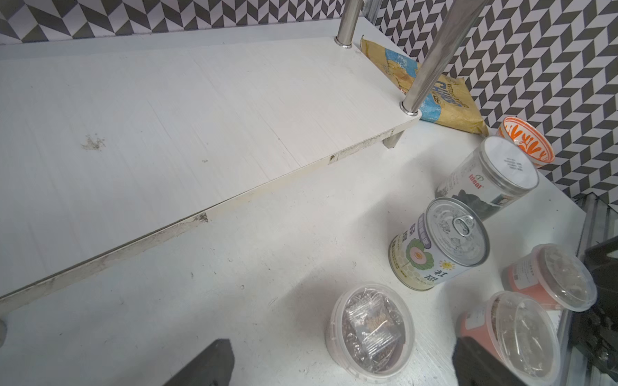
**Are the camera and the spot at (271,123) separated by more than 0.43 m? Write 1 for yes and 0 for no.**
0

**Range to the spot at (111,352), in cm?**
18.8 cm

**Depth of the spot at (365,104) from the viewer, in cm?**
33.6 cm

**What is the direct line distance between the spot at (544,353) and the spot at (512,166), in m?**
0.197 m

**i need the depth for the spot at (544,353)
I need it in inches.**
7.5 in

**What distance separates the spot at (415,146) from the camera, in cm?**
41.5 cm

